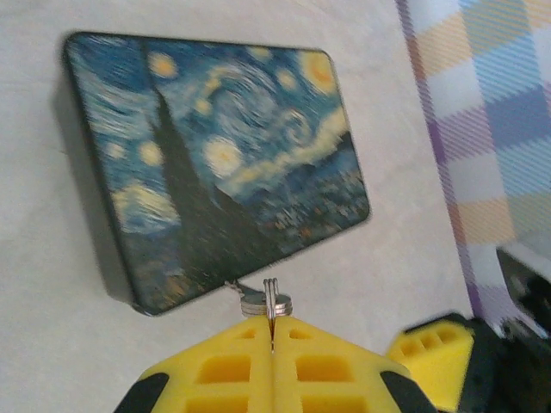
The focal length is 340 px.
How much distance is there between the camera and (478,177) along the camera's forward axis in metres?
0.654

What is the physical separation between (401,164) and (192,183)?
1.398ft

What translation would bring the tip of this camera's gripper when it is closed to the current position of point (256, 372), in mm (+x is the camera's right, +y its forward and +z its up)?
(-3, -29, 4)

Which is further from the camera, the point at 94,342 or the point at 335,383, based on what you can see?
the point at 94,342

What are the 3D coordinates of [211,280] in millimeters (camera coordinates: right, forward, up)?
(-40, 229, -49)

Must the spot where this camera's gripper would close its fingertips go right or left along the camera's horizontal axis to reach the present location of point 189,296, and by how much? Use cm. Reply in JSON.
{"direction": "left", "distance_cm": 5.3}

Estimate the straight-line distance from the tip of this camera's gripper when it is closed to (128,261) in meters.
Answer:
0.135

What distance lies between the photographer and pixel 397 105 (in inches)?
22.54

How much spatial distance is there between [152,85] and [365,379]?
0.218 meters

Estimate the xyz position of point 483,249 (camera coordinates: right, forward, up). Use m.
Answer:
(0.430, 0.676, -0.086)

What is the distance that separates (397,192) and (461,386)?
1.225ft

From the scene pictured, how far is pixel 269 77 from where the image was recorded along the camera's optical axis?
286 millimetres

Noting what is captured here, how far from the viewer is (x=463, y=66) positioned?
2.069 feet

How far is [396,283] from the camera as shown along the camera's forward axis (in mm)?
504

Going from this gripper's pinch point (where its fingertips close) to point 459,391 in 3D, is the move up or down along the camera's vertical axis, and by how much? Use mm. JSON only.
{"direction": "down", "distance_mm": 75}

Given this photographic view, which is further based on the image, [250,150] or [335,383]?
[250,150]

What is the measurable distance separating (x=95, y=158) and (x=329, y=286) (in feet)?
1.016

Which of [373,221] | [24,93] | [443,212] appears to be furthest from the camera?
[443,212]

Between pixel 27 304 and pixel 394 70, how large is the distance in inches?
23.79

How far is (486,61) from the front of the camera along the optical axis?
0.600 meters

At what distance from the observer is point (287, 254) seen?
0.896 feet

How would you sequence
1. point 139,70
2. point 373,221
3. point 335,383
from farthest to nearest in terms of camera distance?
point 373,221 → point 139,70 → point 335,383

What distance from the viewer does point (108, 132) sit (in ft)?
0.661

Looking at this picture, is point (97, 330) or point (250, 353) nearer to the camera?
point (250, 353)

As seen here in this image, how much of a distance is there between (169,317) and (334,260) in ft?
0.719

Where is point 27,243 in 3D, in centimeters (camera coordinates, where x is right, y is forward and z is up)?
(-17.4, 23.9, -2.6)

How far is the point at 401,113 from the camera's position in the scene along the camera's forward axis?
579mm
